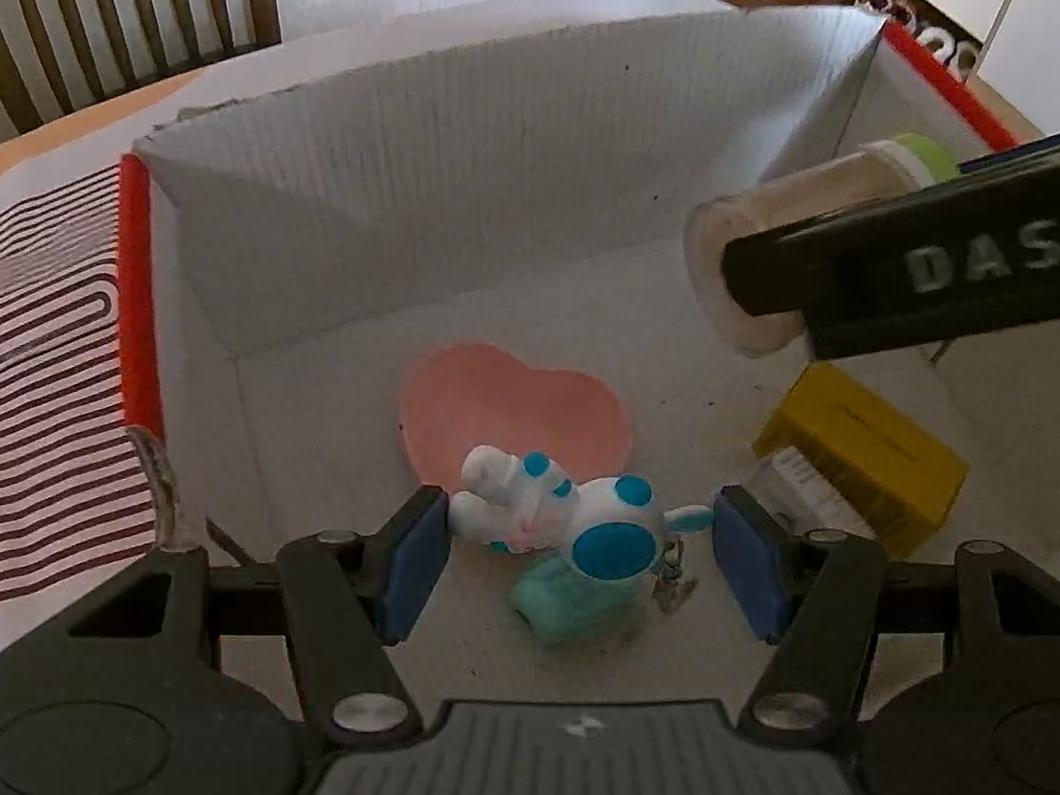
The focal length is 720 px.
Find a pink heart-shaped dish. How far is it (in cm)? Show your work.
Position in the image: (463, 394)
Edge pixels: (400, 421), (621, 404)
Apparent size = √((621 - 400)² + (421 - 404)²) = 222 px
Actual size ≈ 7.1 cm
Distance from the camera = focal length · actual size / apparent size = 720 · 7.1 / 222 = 23.0 cm
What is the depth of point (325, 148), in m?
0.203
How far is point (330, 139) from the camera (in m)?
0.202
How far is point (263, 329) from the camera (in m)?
0.245
